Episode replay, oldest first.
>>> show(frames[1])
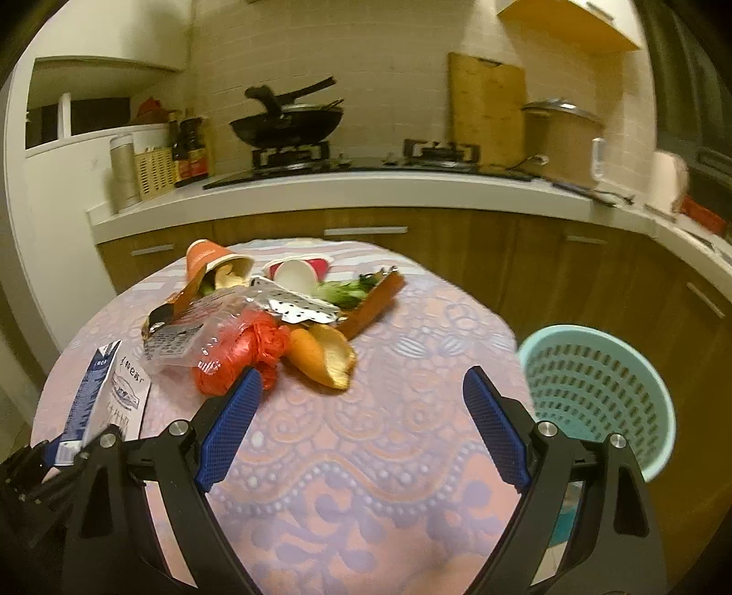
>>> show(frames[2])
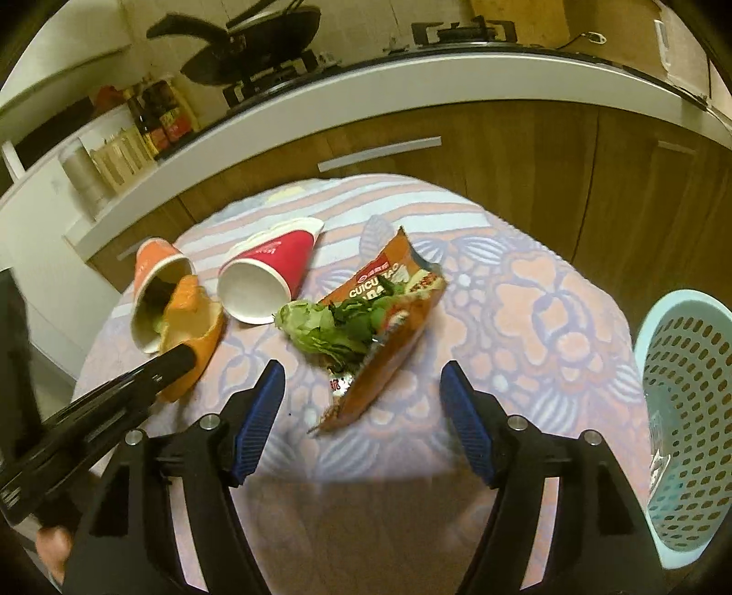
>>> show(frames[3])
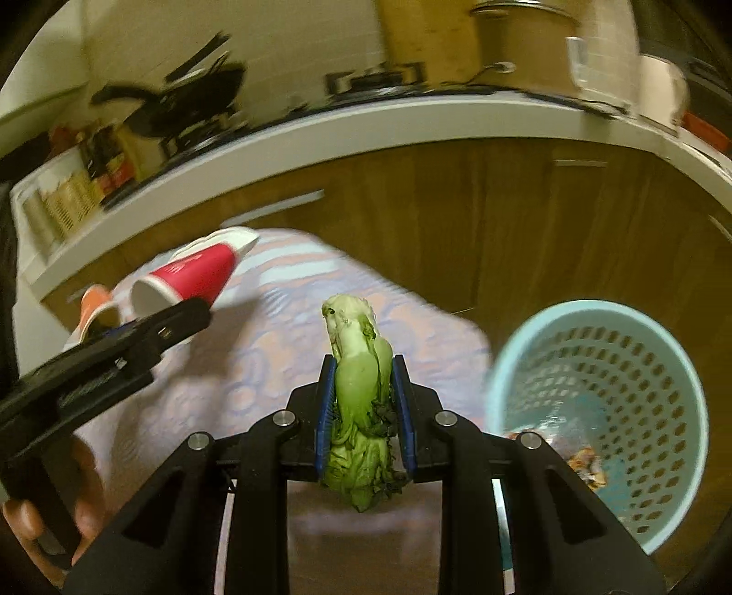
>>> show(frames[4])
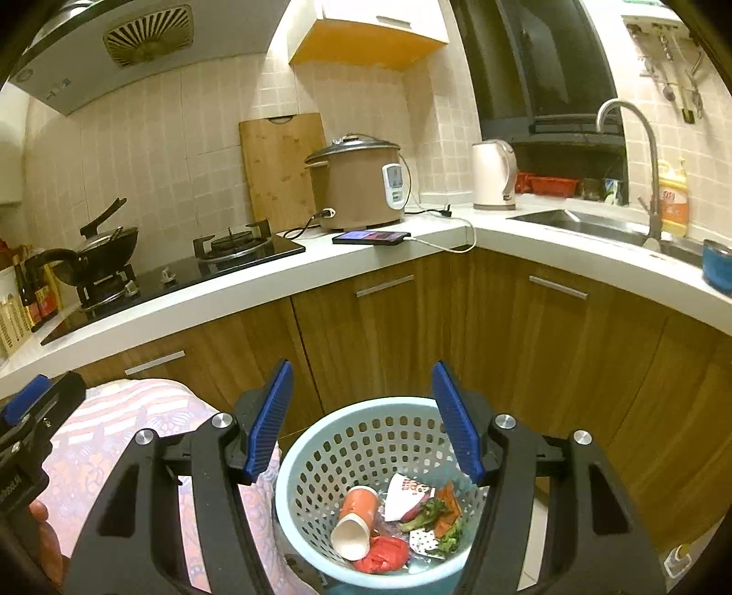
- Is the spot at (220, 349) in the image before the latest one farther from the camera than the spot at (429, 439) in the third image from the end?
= Yep
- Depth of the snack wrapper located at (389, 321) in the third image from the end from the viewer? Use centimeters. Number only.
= 9.0
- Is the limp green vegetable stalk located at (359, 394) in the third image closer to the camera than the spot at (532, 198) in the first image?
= Yep
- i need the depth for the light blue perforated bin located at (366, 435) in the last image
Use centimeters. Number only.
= 38.8
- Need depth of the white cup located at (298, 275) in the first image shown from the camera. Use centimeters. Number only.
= 30.9
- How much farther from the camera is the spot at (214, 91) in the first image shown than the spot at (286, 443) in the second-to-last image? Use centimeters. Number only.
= 67.7
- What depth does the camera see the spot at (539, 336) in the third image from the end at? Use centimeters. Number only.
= 12.8
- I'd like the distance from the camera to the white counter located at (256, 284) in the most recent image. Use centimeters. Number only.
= 46.1
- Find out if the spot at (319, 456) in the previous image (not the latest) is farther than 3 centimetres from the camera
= Yep
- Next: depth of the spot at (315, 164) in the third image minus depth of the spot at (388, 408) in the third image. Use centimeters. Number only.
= 20.7
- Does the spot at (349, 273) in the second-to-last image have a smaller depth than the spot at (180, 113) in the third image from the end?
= Yep
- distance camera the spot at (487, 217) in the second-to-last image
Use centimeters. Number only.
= 40.0
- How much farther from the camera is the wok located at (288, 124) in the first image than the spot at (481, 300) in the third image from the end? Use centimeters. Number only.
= 38.7
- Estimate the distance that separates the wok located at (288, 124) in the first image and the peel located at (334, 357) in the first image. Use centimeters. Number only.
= 56.1
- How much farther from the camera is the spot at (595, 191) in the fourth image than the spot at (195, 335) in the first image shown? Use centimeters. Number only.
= 52.1
